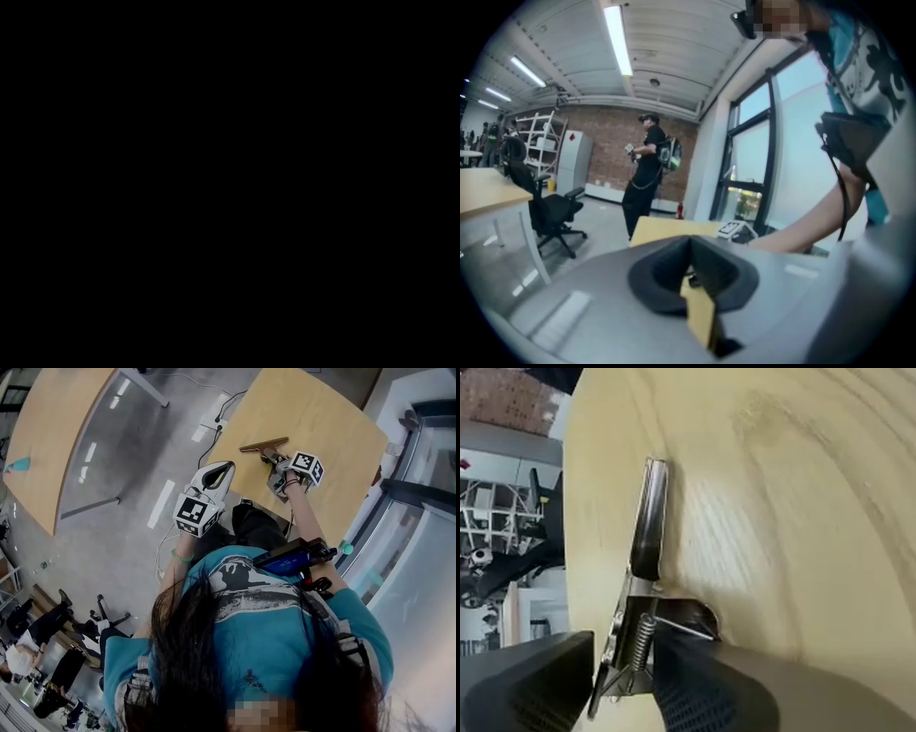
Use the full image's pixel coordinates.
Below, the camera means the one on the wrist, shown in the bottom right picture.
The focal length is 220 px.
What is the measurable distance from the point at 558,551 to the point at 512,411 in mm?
2369

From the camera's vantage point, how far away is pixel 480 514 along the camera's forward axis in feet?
8.35

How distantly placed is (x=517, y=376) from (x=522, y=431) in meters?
0.83

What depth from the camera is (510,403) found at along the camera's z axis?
1683 mm

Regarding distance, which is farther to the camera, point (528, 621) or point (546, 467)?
point (546, 467)

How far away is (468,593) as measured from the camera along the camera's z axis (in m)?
0.74

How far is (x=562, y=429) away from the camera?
2.37m

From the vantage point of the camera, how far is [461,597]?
72.4 cm

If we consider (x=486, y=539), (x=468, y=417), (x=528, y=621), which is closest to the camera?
(x=528, y=621)

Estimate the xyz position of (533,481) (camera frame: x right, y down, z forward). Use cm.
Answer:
(-82.2, -36.5, 93.9)

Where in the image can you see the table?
[851, 444]

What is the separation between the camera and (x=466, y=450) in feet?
4.79

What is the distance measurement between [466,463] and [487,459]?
0.31m

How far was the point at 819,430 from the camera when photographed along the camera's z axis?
0.07 meters

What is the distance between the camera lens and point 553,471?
236.4cm

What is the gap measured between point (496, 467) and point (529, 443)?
1.835 feet

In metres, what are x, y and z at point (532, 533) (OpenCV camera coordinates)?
(-1.168, -0.104, 1.366)
